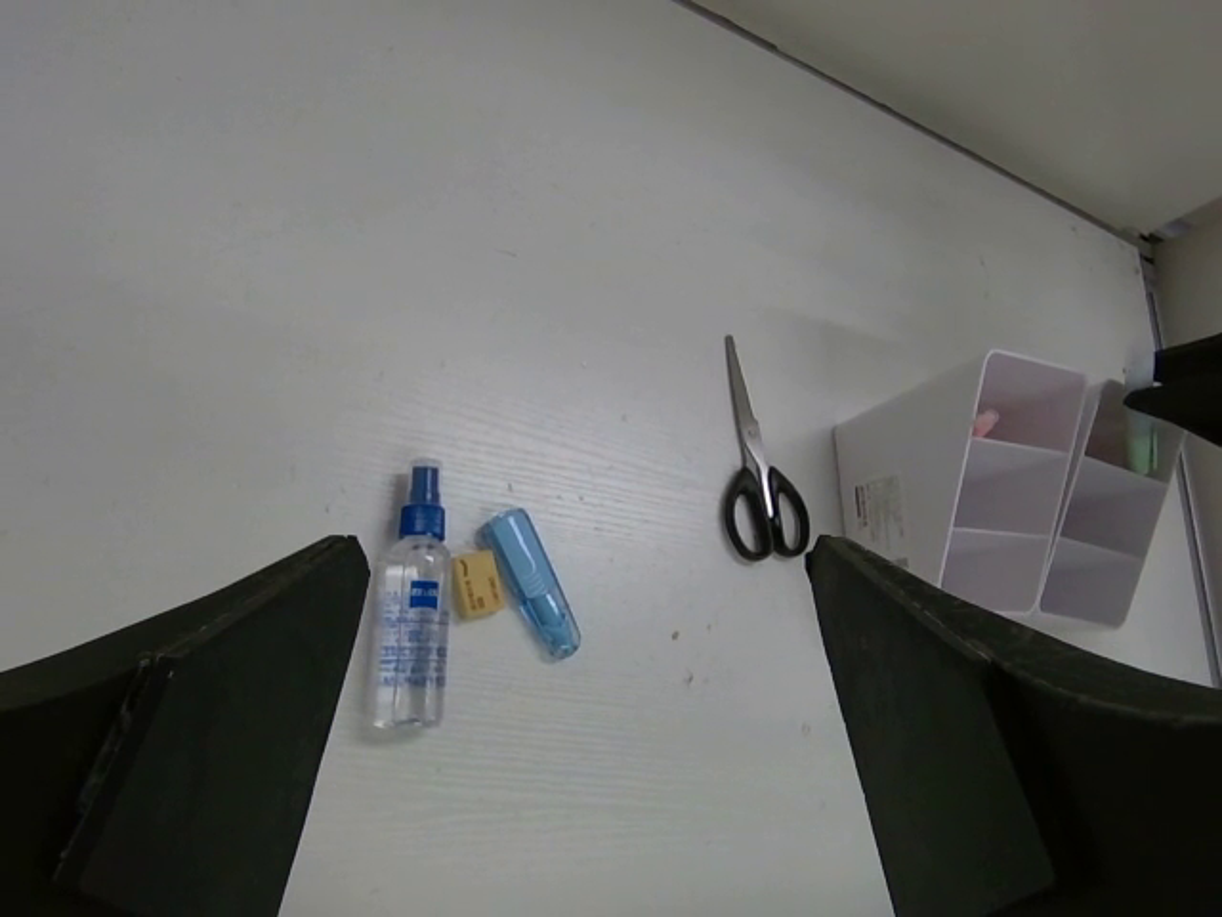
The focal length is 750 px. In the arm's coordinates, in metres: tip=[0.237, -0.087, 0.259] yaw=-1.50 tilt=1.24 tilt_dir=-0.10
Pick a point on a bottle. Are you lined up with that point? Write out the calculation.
Bottle: pixel (413, 572)
Going straight down, the gripper lands at: (394, 642)
Error right in the picture ~ 0.005 m
Error up in the picture ~ 0.033 m
Picture right, in the arm's axes = (cos(yaw), sin(yaw)) = (cos(-1.50), sin(-1.50)) = (0.071, -0.997)
Picture up, in the arm's axes = (-sin(yaw), cos(yaw)) = (0.997, 0.071)
Move = error right * picture right + error up * picture up = 0.005 * (0.071, -0.997) + 0.033 * (0.997, 0.071) = (0.033, -0.003) m
Target = tip + move = (0.237, -0.087) + (0.033, -0.003) = (0.270, -0.090) m
Distance to move = sqrt(0.033**2 + (-0.003)**2) = 0.033 m
Lined up (within 0.02 m)? 0.033 >= 0.02, so no
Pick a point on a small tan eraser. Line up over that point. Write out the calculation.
Small tan eraser: pixel (478, 581)
Going straight down, the gripper lands at: (394, 642)
Error right in the picture ~ 0.042 m
Error up in the picture ~ 0.033 m
Picture right, in the arm's axes = (cos(yaw), sin(yaw)) = (cos(-1.50), sin(-1.50)) = (0.071, -0.997)
Picture up, in the arm's axes = (-sin(yaw), cos(yaw)) = (0.997, 0.071)
Move = error right * picture right + error up * picture up = 0.042 * (0.071, -0.997) + 0.033 * (0.997, 0.071) = (0.036, -0.040) m
Target = tip + move = (0.237, -0.087) + (0.036, -0.040) = (0.273, -0.127) m
Distance to move = sqrt(0.036**2 + (-0.040)**2) = 0.054 m
Lined up already (within 0.02 m)? 0.054 >= 0.02, so no
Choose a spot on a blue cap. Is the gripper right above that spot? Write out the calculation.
Blue cap: pixel (510, 535)
Going straight down, the gripper lands at: (394, 642)
Error right in the picture ~ 0.058 m
Error up in the picture ~ 0.058 m
Picture right, in the arm's axes = (cos(yaw), sin(yaw)) = (cos(-1.50), sin(-1.50)) = (0.071, -0.997)
Picture up, in the arm's axes = (-sin(yaw), cos(yaw)) = (0.997, 0.071)
Move = error right * picture right + error up * picture up = 0.058 * (0.071, -0.997) + 0.058 * (0.997, 0.071) = (0.062, -0.054) m
Target = tip + move = (0.237, -0.087) + (0.062, -0.054) = (0.299, -0.141) m
Distance to move = sqrt(0.062**2 + (-0.054)**2) = 0.082 m
Lined up (within 0.02 m)? 0.082 >= 0.02, so no
